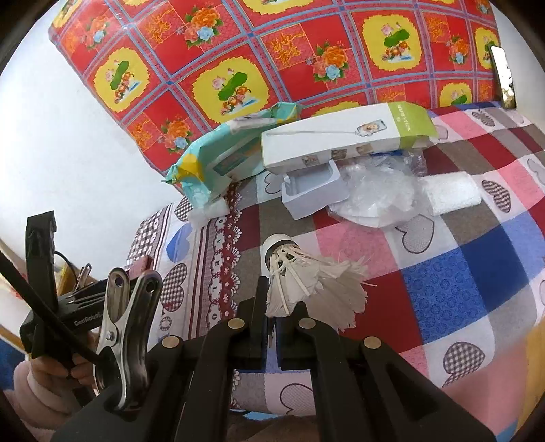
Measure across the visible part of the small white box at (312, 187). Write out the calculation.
Physical span ≈ 7.2 cm
Opposite edges: (282, 201), (340, 175)
Span in pixels = sqrt((340 - 282)^2 + (201 - 175)^2) = 64 px
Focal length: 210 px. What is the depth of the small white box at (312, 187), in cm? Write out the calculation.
Depth = focal length * physical span / span in pixels = 210 * 7.2 / 64 = 23.6 cm
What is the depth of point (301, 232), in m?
0.26
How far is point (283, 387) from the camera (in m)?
0.16
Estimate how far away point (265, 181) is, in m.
0.35
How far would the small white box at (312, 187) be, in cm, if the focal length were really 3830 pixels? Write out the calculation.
Depth = focal length * physical span / span in pixels = 3830 * 7.2 / 64 = 430.9 cm
